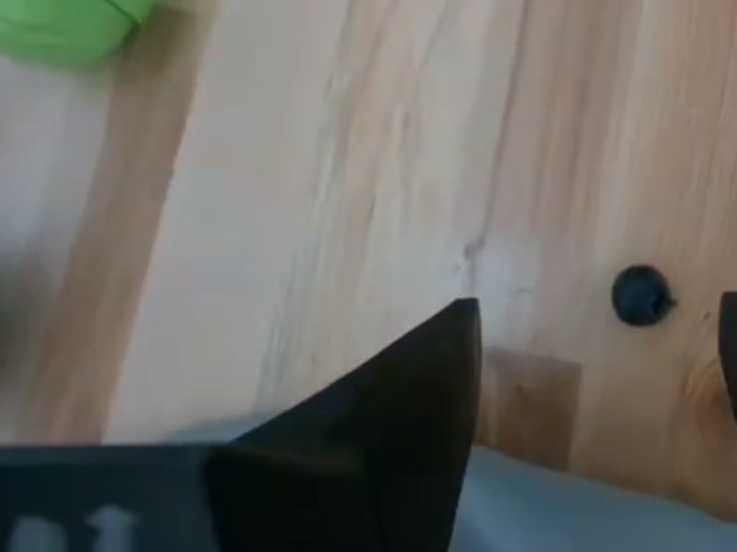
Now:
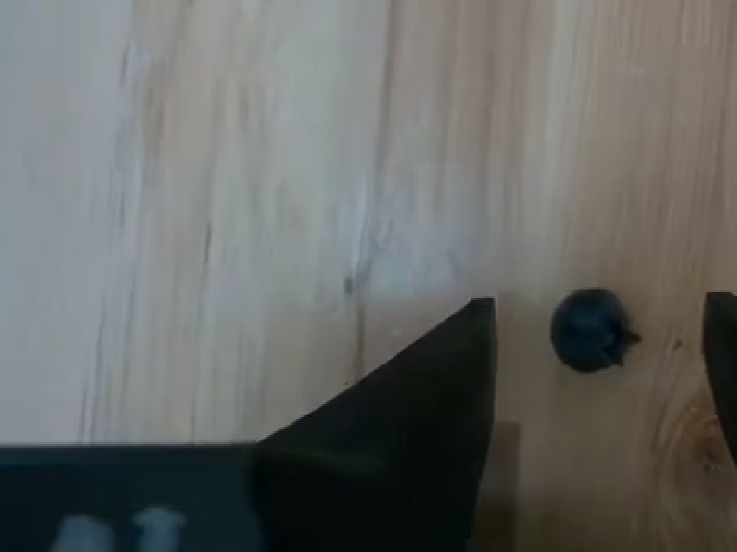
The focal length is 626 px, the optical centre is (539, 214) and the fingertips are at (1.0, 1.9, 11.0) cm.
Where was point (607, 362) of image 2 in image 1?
[651, 319]
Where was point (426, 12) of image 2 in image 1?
[539, 62]
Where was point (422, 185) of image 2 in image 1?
[525, 185]
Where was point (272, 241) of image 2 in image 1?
[415, 217]
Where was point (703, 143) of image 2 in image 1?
out of view
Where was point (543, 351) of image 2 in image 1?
[604, 307]
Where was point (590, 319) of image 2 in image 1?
[641, 287]
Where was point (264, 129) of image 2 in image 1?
[418, 138]
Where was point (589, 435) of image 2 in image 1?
[634, 376]
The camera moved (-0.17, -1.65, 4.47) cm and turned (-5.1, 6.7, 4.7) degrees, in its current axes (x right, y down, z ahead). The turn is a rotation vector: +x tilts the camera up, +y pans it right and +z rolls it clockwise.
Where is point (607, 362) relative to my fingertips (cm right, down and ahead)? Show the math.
Match in image 1: (651, 319)
Lens distortion: small
Corrected for the turn = (651, 319) rotated by (5.1, -6.7, -4.7) degrees = (582, 255)
Shift in y = 255 - 362 = -107 px
Pixels from centre = 255 - 214 = 41 px
Depth = (focal length · move down - pixels from centre · move ahead) / shift = (626 · (-1.65) - 41 · 4.47) / (-107) = (-1032.9 - 183.27) / (-107) = -1216.17 / (-107) = 11.4 cm
Right of the camera = (x - centre x) · depth / focal length = (607 - 539) · 11.4 / 626 = 1.2 cm
Down from the camera = (y - centre y) · depth / focal length = (362 - 214) · 11.4 / 626 = 2.7 cm
Offset = (right, down, depth) - fingertips = (1.2, 2.7, 11.4) - (1.0, 1.9, 11.0) = (0.2, 0.8, 0.4) cm
Between the fingers? yes
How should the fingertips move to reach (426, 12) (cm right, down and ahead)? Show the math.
Match in image 1: (539, 62)
Lens distortion: small
Corrected for the turn = (539, 62) rotated by (5.1, -6.7, -4.7) degrees = (449, 4)
Shift in x = 449 - 426 = 23 px
Pixels from centre = 449 - 539 = -90 px
Depth = (focal length · move right - pixels from centre · move ahead) / shift = (626 · (-0.17) - (-90) · 4.47) / 23 = (-106.42 - (-402.3)) / 23 = 295.88 / 23 = 12.9 cm
Right of the camera = (x - centre x) · depth / focal length = (426 - 539) · 12.9 / 626 = -2.3 cm
Down from the camera = (y - centre y) · depth / focal length = (12 - 214) · 12.9 / 626 = -4.2 cm
Offset = (right, down, depth) - fingertips = (-2.3, -4.2, 12.9) - (1.0, 1.9, 11.0) = (-3.3, -6.1, 1.9) cm
Between the fingers? no
